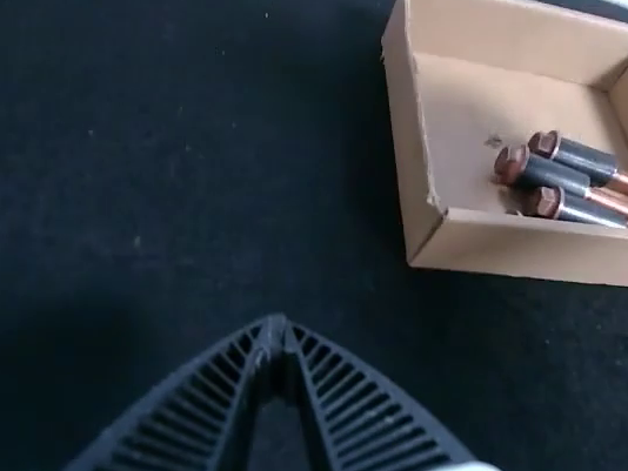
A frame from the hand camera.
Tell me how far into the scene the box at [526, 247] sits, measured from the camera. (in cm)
around 22.6cm
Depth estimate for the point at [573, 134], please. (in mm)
around 317mm
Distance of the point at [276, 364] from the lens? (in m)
around 0.119m
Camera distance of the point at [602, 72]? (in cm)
around 33.8cm
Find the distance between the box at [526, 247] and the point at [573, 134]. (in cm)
around 12.8cm
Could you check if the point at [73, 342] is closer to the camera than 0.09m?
no
